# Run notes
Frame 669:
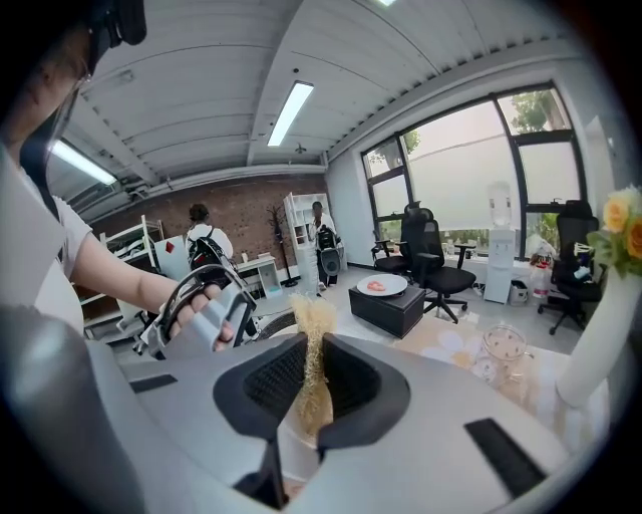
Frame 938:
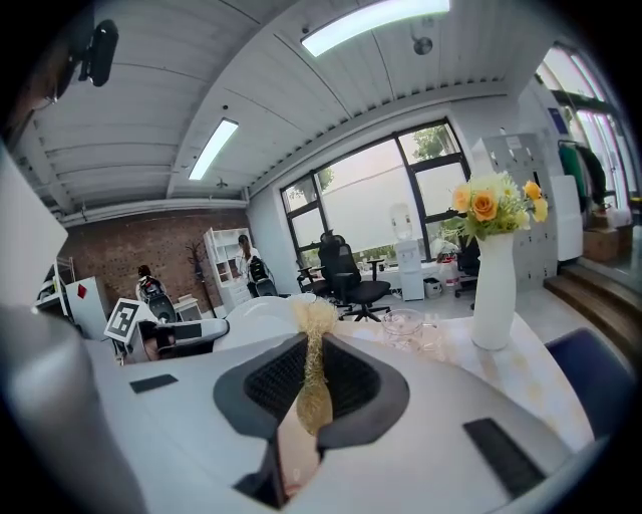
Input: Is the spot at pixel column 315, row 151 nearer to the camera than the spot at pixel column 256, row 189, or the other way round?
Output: The spot at pixel column 315, row 151
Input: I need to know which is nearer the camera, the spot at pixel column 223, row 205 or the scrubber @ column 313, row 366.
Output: The scrubber @ column 313, row 366
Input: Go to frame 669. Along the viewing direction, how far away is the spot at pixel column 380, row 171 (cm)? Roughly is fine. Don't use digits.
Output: Two hundred sixty-nine centimetres
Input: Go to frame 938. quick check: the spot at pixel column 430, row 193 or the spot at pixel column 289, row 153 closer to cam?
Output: The spot at pixel column 430, row 193
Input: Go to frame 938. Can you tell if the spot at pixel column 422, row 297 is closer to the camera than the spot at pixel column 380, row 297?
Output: No
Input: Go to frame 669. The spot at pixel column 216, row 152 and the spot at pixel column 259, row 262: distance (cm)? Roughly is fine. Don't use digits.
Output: Two hundred twenty-three centimetres
